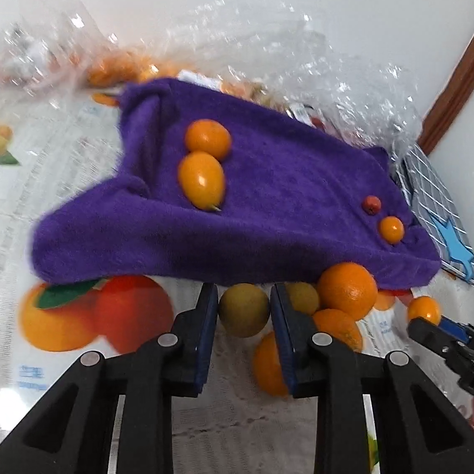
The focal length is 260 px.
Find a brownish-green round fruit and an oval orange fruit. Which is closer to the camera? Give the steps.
Brownish-green round fruit: pixel (243, 311), depth ≈ 10.9 cm
Oval orange fruit: pixel (199, 171), depth ≈ 16.7 cm
Compare the depths: 10.9 < 16.7
Closer: brownish-green round fruit
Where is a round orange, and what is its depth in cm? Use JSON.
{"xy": [346, 287], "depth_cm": 14.8}
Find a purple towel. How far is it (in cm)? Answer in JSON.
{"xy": [292, 217], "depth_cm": 22.1}
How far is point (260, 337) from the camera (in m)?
0.14
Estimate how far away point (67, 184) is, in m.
0.15
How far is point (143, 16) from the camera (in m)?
0.27
